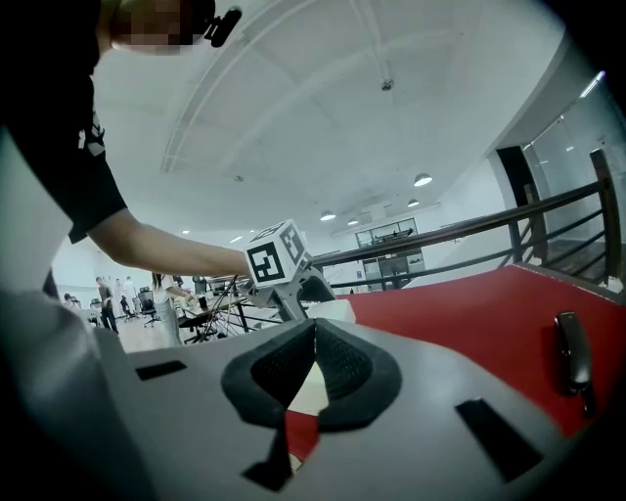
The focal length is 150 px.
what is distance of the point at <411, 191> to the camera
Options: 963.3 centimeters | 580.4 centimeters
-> 580.4 centimeters
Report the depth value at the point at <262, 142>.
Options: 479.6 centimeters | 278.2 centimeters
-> 278.2 centimeters
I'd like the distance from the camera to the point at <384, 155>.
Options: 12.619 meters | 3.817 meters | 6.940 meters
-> 3.817 meters
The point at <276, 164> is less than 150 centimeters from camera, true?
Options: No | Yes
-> No
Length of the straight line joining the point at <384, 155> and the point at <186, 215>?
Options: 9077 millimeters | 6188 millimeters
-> 6188 millimeters
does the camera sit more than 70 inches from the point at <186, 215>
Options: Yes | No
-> Yes
